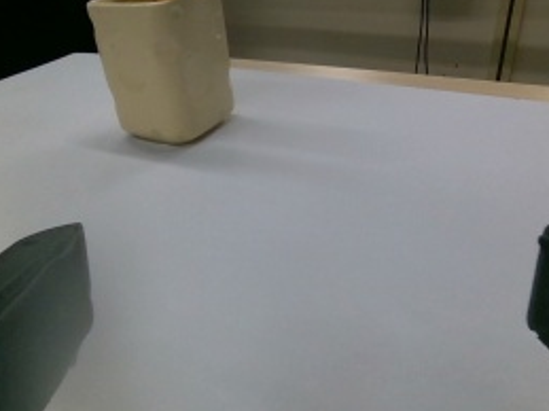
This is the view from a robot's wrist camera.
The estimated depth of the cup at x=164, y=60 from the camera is 32.5 centimetres.
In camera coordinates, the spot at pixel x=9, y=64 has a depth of 95.5 centimetres.
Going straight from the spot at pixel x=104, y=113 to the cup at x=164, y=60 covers 15.3 centimetres.
